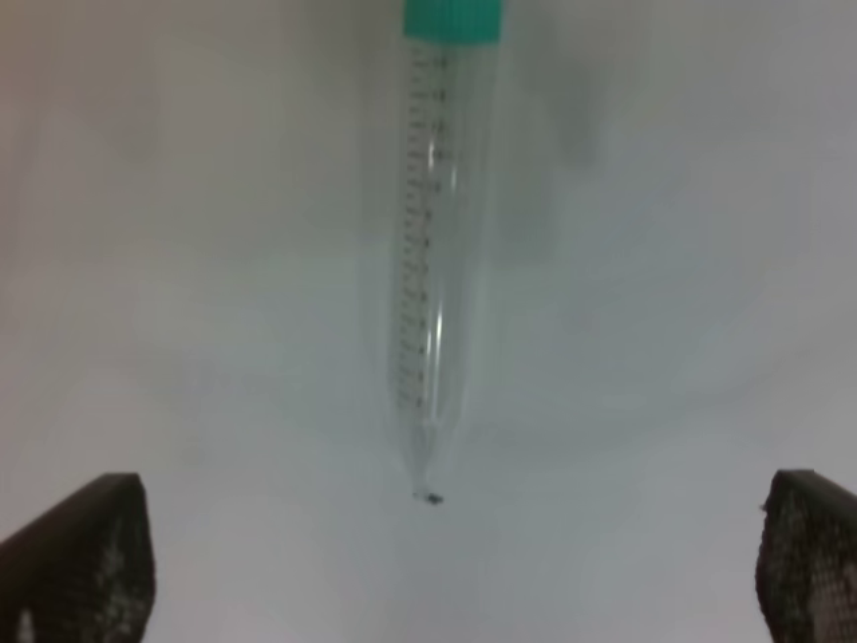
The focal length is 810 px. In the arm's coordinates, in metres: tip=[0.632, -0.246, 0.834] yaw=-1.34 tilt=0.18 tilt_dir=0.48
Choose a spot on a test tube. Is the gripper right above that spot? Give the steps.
Test tube: pixel (435, 268)
Where the gripper would land: (444, 363)
Error right in the picture ≈ -0.004 m
Error up in the picture ≈ 0.024 m
Picture right, in the arm's axes = (cos(yaw), sin(yaw)) = (cos(-1.34), sin(-1.34)) = (0.229, -0.973)
Picture up, in the arm's axes = (-sin(yaw), cos(yaw)) = (0.973, 0.229)
Move = error right × picture right + error up × picture up = -0.004 × (0.229, -0.973) + 0.024 × (0.973, 0.229) = (0.022, 0.009) m
Target = tip + move = (0.632, -0.246) + (0.022, 0.009) = (0.654, -0.237) m
Distance to move = √(0.022² + 0.009²) = 0.024 m
Lined up (within 0.02 m)? 0.024 ≥ 0.02, so no
